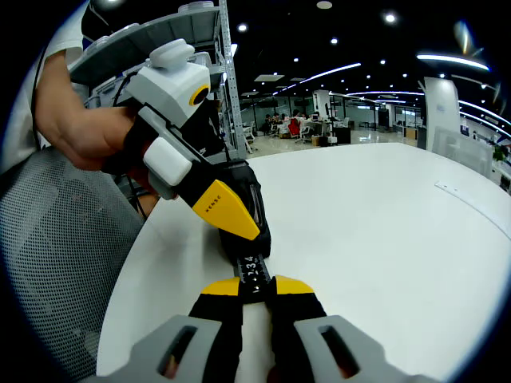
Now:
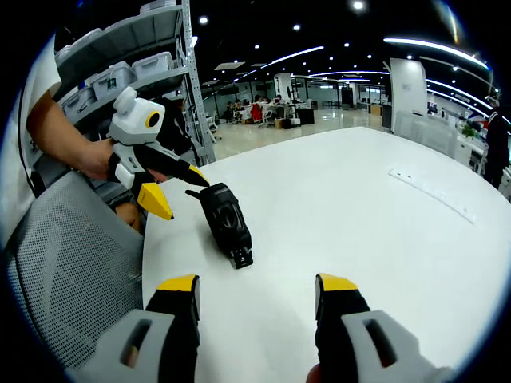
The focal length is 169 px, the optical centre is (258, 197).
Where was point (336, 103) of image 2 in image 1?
[373, 124]
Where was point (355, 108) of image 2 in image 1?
[391, 130]
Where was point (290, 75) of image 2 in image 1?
[328, 92]
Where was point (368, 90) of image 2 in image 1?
[404, 112]
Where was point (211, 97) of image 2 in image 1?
[250, 109]
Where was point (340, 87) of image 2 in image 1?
[377, 108]
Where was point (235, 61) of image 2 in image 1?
[275, 73]
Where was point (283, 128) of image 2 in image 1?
[320, 145]
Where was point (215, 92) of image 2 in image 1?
[254, 104]
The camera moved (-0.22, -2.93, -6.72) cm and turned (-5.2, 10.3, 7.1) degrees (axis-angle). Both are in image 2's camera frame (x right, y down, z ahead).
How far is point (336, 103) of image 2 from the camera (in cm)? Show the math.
Match in image 1: (373, 124)
Lens distortion: too large to triangulate
Depth by eye ≈ 546.3 cm
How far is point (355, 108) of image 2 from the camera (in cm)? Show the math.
Match in image 1: (391, 130)
Lens distortion: too large to triangulate
Depth by eye ≈ 522.6 cm
